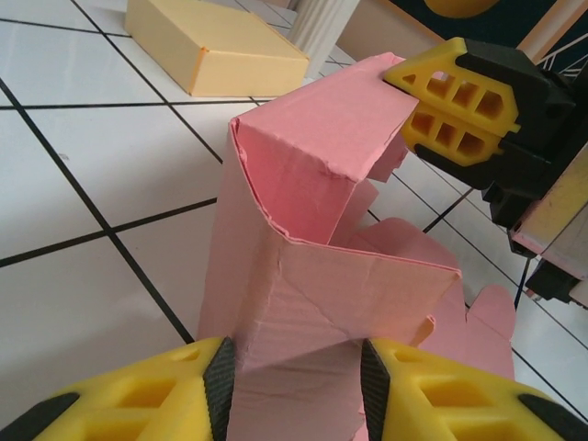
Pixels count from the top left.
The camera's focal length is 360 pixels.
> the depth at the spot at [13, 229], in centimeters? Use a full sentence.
The estimated depth of the spot at [13, 229] from the camera is 15.6 cm.
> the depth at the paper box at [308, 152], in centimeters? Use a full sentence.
In camera coordinates, the paper box at [308, 152] has a depth of 9.0 cm.
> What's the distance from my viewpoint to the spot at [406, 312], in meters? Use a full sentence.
In camera coordinates, the spot at [406, 312] has a depth of 0.084 m.
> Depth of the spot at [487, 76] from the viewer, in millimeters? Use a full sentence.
The spot at [487, 76] sits 150 mm from the camera.
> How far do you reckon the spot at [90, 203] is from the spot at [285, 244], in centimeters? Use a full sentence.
Between the spot at [90, 203] and the spot at [285, 244], the distance is 15.3 cm.
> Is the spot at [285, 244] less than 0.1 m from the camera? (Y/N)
Y.
